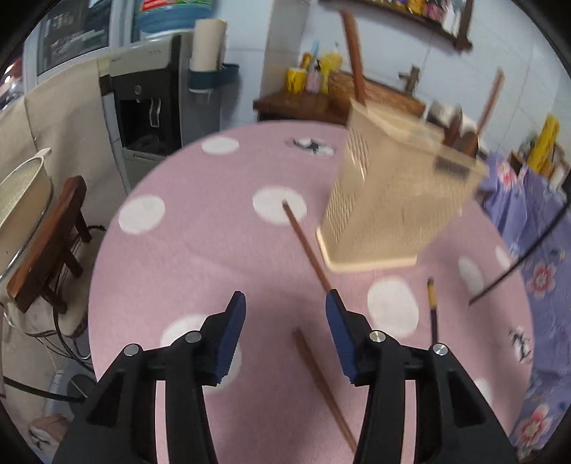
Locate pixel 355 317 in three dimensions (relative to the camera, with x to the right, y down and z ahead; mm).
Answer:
(31, 34, 89)

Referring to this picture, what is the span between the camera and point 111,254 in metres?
0.19

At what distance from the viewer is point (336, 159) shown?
1.292 ft

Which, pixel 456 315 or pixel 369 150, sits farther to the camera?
pixel 456 315

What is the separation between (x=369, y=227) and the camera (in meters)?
0.18

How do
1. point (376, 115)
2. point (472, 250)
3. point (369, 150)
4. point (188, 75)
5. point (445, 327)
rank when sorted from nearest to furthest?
1. point (369, 150)
2. point (376, 115)
3. point (445, 327)
4. point (472, 250)
5. point (188, 75)

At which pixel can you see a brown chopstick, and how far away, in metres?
[307,246], 0.242 metres

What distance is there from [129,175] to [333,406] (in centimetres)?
99.9

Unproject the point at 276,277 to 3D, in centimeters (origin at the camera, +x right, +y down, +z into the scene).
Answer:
(-1.0, 3.8, 21.1)

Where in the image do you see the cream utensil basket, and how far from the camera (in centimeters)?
(400, 200), 15.2 centimeters

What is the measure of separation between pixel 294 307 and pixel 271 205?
138mm

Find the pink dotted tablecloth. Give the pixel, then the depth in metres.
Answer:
[186, 257], 0.209 metres

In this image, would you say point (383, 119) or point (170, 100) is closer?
point (383, 119)

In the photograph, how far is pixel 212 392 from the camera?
0.13m

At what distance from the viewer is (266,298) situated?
0.640 ft

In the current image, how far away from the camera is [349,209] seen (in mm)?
176

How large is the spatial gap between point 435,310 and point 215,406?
0.24 m

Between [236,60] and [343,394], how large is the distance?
89.9cm

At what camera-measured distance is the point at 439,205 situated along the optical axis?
0.534 ft

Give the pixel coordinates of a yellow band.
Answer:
[433,305]

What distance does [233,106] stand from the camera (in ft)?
2.33
